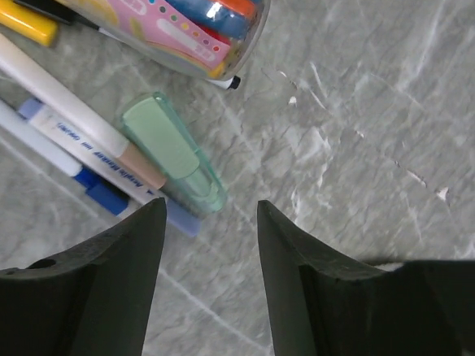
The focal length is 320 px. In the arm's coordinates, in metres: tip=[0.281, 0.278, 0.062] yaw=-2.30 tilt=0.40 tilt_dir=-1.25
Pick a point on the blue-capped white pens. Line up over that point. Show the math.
Blue-capped white pens: pixel (77, 156)
Where the gripper would land: (197, 164)
Gap right in the image ≈ -0.062 m
Gap up in the image ≈ 0.011 m
Image right, in the arm's axes = (cos(yaw), sin(yaw)) = (cos(-2.30), sin(-2.30)) = (-0.666, -0.746)
Image up, in the arm's axes = (-sin(yaw), cos(yaw)) = (0.746, -0.666)
Move = gap right × image right + gap up × image up = -0.062 × (-0.666, -0.746) + 0.011 × (0.746, -0.666) = (0.049, 0.039) m
New position = tip + move = (0.281, 0.278) + (0.049, 0.039) = (0.330, 0.317) m
Distance to move = √(0.049² + 0.039²) = 0.063 m
Lined up already (within 0.02 m)? 0.063 ≥ 0.02, so no
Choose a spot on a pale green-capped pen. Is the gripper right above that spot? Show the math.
Pale green-capped pen: pixel (170, 147)
Where the gripper would land: (197, 164)
Gap right in the image ≈ -0.014 m
Gap up in the image ≈ 0.014 m
Image right, in the arm's axes = (cos(yaw), sin(yaw)) = (cos(-2.30), sin(-2.30)) = (-0.666, -0.746)
Image up, in the arm's axes = (-sin(yaw), cos(yaw)) = (0.746, -0.666)
Move = gap right × image right + gap up × image up = -0.014 × (-0.666, -0.746) + 0.014 × (0.746, -0.666) = (0.020, 0.001) m
New position = tip + move = (0.281, 0.278) + (0.020, 0.001) = (0.301, 0.279) m
Distance to move = √(0.020² + 0.001²) = 0.02002 m
Lined up (within 0.02 m)? 0.02002 ≥ 0.02, so no
